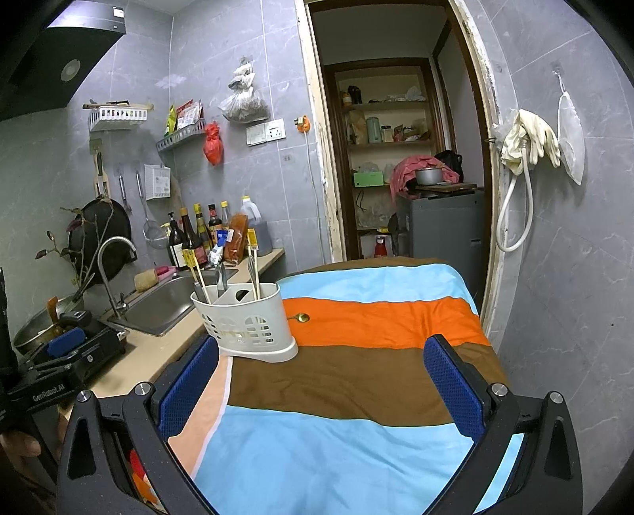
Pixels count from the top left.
[request] Estimate depth: point (x=509, y=260). [centimetres]
[reply] 81.6 cm
[request] For my depth test, please say which of point (x=392, y=242) and point (x=369, y=380) is the farther object.
[reply] point (x=392, y=242)
[request] Length of the straight line joining point (x=509, y=260) and point (x=392, y=242), in centimetres?
[reply] 115.3 cm
[request] Who's closer to the camera, point (x=347, y=468) or point (x=362, y=186)?
[reply] point (x=347, y=468)
[request] From the camera, how far is point (x=201, y=221), in centimetres?
[reply] 98.9 cm
[request] How far is point (x=201, y=221) to point (x=347, y=468), in centimetres?
[reply] 105.6 cm
[request] Give the 3D distance separating point (x=289, y=448) and point (x=362, y=186). [centimetres]
[reply] 199.8 cm
